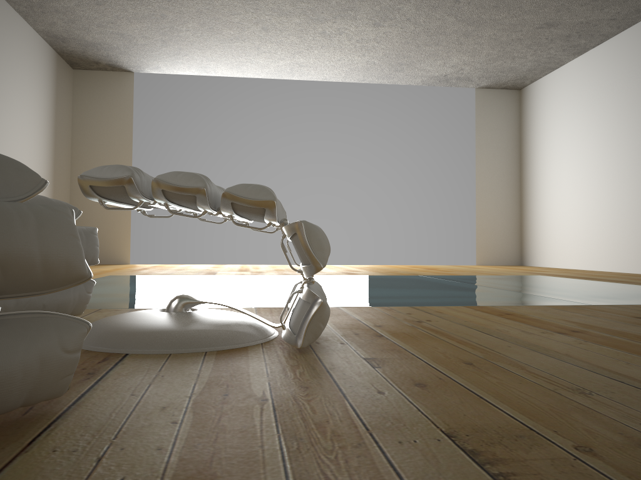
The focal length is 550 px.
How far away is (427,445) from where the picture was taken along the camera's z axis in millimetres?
674

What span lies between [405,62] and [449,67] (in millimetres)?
596

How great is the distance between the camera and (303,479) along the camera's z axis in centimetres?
58

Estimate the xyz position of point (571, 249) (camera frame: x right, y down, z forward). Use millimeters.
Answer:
(2932, 300, 6474)

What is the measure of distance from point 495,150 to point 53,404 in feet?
24.6

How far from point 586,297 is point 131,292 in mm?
2285

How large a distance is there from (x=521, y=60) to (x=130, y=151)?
16.1 feet

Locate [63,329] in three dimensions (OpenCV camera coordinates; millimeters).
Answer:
(-366, 151, 791)

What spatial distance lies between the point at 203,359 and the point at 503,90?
293 inches

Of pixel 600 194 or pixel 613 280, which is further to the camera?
pixel 600 194

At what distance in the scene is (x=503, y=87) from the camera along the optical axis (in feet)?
25.0

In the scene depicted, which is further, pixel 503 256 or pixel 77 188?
pixel 503 256

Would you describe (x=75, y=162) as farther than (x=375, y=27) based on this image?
Yes

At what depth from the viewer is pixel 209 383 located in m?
0.97

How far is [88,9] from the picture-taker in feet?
17.1

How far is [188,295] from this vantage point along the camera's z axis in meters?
1.50

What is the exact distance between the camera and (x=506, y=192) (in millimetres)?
7665

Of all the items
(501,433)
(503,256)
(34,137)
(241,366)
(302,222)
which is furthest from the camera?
(503,256)

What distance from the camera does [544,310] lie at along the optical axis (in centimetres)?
213

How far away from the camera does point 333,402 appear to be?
857 mm

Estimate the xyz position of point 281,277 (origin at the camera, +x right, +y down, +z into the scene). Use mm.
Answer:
(-300, 418, 4250)

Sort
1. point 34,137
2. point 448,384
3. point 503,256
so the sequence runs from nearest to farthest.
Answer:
1. point 448,384
2. point 34,137
3. point 503,256

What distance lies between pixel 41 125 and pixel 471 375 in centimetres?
603
